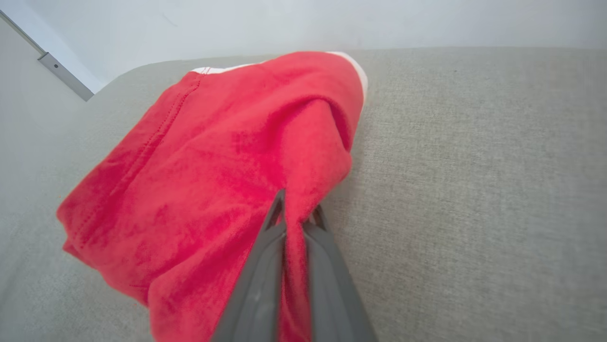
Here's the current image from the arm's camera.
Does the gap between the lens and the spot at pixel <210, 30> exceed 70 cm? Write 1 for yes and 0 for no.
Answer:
0
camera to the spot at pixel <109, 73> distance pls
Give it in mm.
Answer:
717 mm
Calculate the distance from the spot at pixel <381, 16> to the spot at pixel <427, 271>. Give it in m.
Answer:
0.362 m
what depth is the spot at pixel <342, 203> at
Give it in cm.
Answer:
12.0 cm
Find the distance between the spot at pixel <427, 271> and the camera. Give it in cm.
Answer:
9.7 cm
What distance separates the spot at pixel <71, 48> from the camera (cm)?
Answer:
68.8 cm
